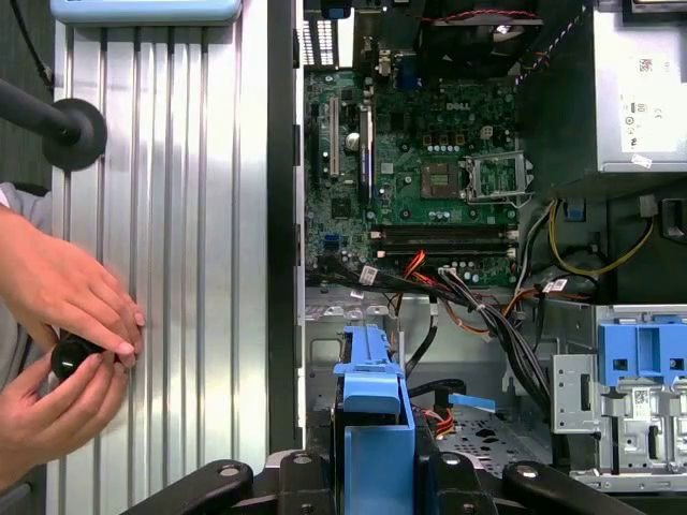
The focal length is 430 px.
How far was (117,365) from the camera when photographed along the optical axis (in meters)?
0.462

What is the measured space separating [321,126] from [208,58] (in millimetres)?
163

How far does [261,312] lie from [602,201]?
40.5 cm

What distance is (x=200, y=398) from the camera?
1.598 ft

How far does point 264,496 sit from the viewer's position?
0.103 metres

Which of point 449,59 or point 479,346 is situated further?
point 479,346

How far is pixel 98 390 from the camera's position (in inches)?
17.08

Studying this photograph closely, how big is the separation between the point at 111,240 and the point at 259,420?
0.883 feet

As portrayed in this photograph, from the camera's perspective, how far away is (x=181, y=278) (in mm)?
490

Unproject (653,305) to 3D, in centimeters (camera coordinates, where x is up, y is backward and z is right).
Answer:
(-3.3, -32.4, 24.0)

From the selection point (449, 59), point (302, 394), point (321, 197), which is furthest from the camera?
point (321, 197)

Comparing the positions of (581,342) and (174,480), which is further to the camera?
(174,480)

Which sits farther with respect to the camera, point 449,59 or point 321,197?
point 321,197

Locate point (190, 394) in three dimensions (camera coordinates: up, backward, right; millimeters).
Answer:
(-152, -486, -173)

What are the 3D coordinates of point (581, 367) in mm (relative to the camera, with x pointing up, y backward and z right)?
(-81, -325, 185)

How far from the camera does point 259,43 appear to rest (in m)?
0.498

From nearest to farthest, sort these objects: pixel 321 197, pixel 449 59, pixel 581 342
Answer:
pixel 581 342, pixel 449 59, pixel 321 197

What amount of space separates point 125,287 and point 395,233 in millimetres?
314

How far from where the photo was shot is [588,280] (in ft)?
1.444

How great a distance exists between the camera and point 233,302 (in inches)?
19.20

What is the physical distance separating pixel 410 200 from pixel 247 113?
0.704 feet

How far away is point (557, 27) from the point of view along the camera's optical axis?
386 mm

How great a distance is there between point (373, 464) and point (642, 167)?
0.345 meters
